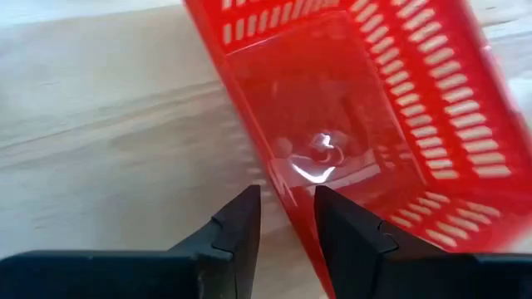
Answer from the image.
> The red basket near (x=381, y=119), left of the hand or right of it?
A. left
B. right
B
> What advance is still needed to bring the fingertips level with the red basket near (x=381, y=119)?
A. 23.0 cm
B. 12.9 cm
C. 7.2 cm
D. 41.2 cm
C
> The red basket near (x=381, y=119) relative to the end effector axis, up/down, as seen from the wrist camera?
1.6 cm up.
